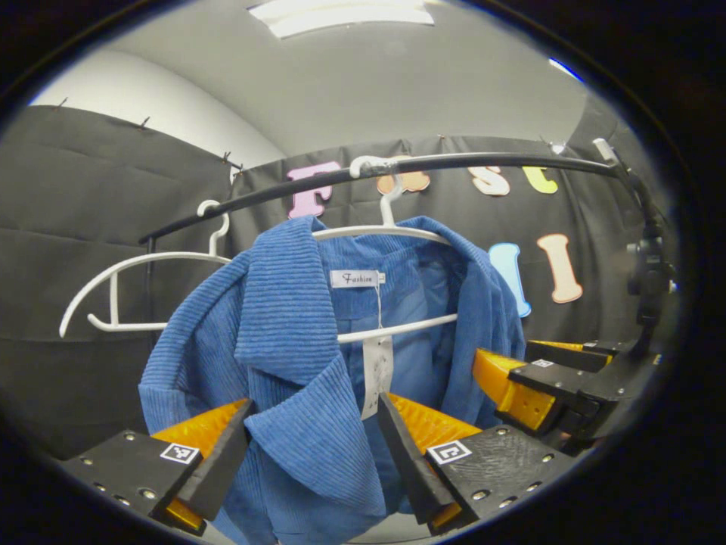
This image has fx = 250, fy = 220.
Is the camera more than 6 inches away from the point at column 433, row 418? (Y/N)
N
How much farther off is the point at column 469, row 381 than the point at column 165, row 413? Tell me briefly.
Estimated 5 inches.
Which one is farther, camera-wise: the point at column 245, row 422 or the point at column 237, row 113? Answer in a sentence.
The point at column 237, row 113 sits farther back.
